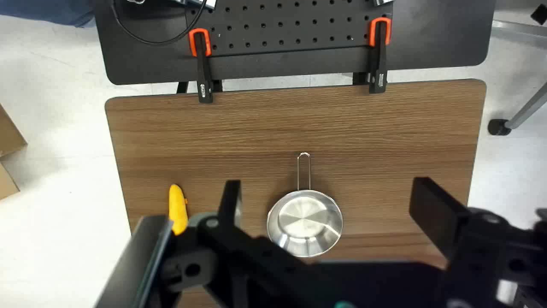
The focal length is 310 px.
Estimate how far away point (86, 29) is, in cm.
113.4
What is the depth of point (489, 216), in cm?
11.9
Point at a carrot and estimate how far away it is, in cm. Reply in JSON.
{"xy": [176, 206], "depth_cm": 53.5}
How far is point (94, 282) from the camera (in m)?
1.54
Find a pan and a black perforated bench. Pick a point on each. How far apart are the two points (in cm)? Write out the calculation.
Pan: at (304, 220), depth: about 58.2 cm
Black perforated bench: at (290, 34), depth: about 46.6 cm
Gap in the image plane: about 30.2 cm
Depth gap = 58.2 - 46.6 = 11.6 cm
Straight-line distance = sqrt(gap in the image plane^2 + depth gap^2) = sqrt(30.2^2 + 11.6^2) = 32.4 cm
